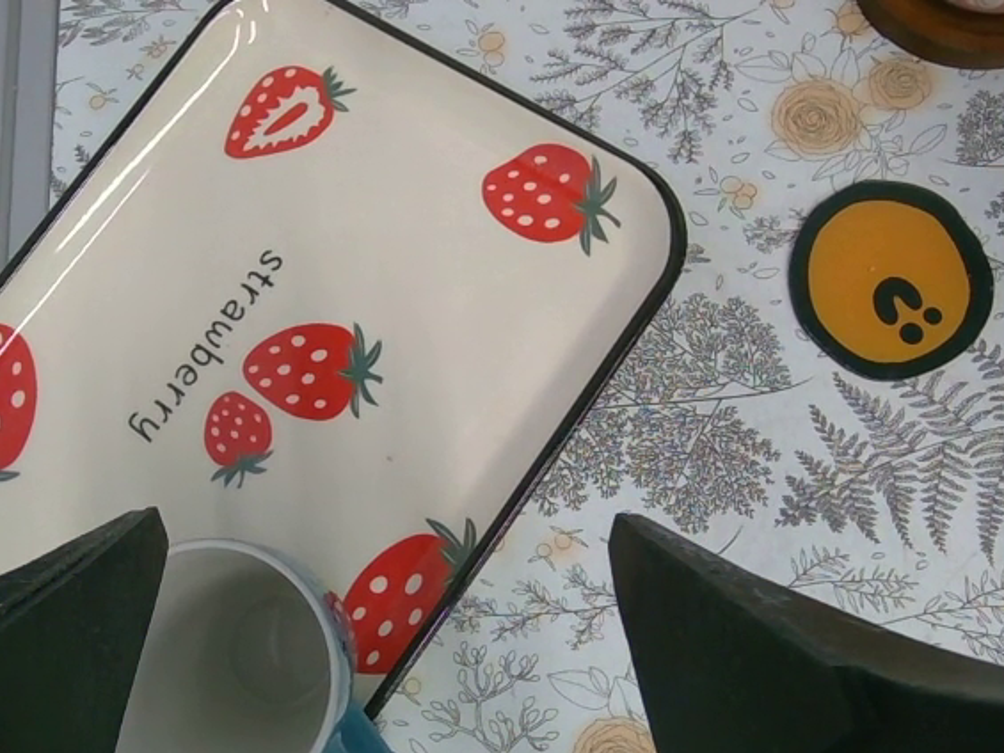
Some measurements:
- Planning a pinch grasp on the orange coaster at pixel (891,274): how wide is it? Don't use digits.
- eight centimetres
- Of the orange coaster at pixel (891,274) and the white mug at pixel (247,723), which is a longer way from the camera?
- the orange coaster
